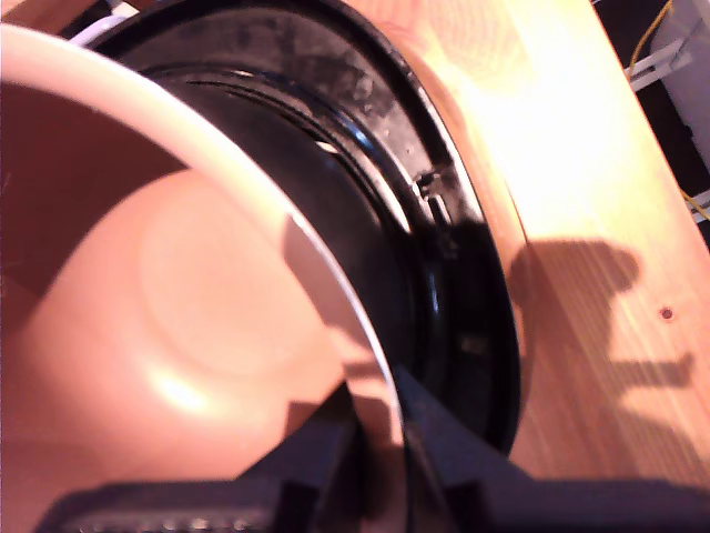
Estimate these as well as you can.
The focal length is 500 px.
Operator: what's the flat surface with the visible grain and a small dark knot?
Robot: a wooden tabletop
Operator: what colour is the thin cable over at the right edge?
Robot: the thin cable is yellow.
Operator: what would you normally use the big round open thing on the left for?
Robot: holding or storing things
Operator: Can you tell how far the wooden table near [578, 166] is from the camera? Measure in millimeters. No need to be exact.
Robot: 304
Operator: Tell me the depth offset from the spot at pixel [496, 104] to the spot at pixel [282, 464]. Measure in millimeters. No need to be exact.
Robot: -229
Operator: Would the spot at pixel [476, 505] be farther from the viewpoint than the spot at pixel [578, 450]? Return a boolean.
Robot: False
